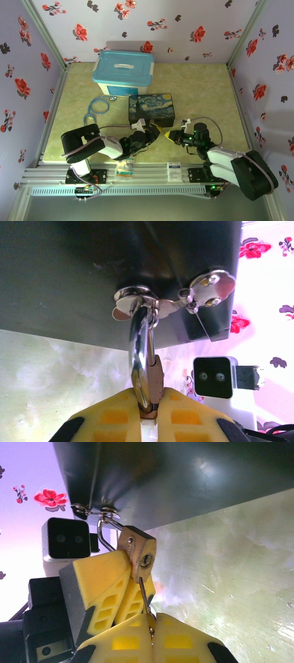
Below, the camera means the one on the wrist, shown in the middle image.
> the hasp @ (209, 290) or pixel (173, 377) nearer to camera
The hasp @ (209, 290)
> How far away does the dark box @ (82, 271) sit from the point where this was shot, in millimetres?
Around 56 millimetres
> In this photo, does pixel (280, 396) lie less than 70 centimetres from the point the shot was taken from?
Yes
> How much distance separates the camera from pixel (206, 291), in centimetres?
Around 7 centimetres
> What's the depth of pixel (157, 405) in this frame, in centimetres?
Around 8 centimetres
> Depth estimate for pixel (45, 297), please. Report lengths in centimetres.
Around 7 centimetres
